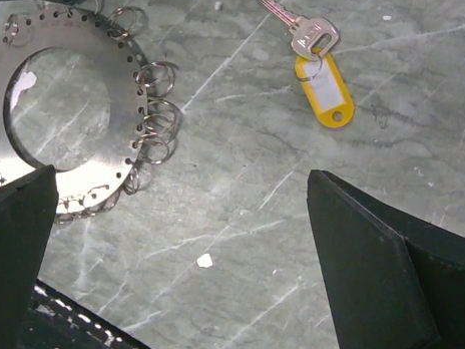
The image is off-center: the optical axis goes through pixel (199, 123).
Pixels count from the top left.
- Write the position of the silver key relative to the camera as x, y, z, in inches, using the axes x right, y down, z forward.
= (2.5, -2.2, 10.0)
- With axes x right, y down, z forward, give the vector in inches that goes from the camera to the yellow tag.
= (2.8, -1.1, 9.9)
